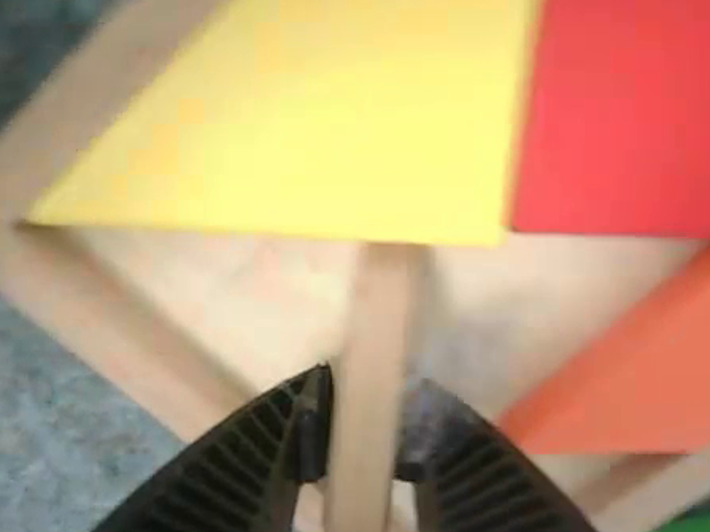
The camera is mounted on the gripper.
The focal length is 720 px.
depth to the yellow triangle @ 351,86 = 9.7 centimetres.
depth to the surface at 21,213 = 10.5 centimetres.
depth to the surface at 593,169 = 10.1 centimetres.
depth to the red triangle @ 667,72 = 9.6 centimetres.
depth to the surface at 13,483 = 13.3 centimetres.
